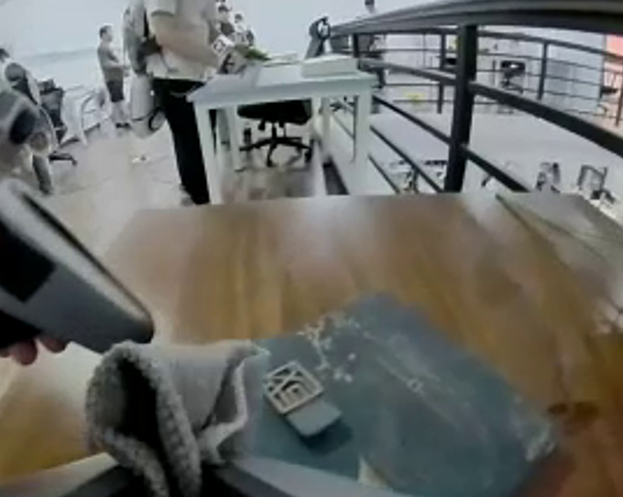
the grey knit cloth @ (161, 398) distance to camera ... 0.078 metres
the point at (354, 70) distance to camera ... 1.650 metres
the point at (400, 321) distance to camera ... 0.229 metres
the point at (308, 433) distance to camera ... 0.152 metres
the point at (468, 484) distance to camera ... 0.140 metres
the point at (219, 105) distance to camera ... 1.459 metres
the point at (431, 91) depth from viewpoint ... 4.068 metres
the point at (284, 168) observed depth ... 2.865 metres
